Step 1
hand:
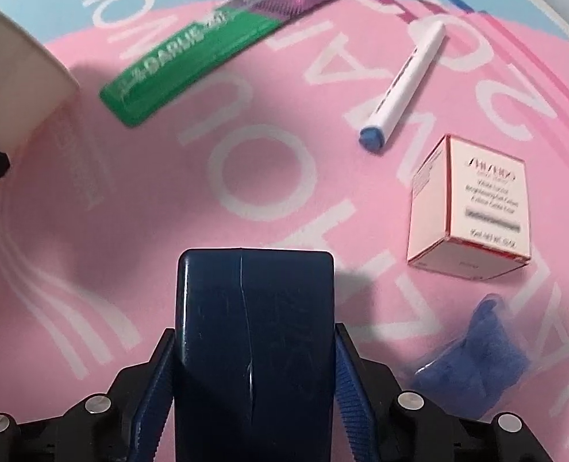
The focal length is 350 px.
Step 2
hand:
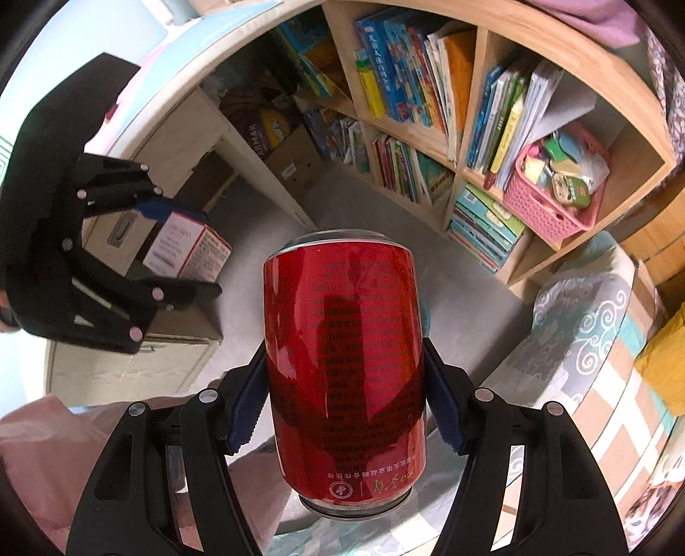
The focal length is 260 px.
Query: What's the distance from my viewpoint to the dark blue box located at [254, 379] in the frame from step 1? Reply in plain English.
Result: Estimated at 0.098 m.
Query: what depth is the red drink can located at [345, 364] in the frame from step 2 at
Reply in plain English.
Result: Close to 0.079 m.
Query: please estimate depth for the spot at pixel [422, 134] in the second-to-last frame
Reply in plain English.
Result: 0.169 m or so.
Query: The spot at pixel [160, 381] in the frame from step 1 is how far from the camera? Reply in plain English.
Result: Its depth is about 0.084 m.
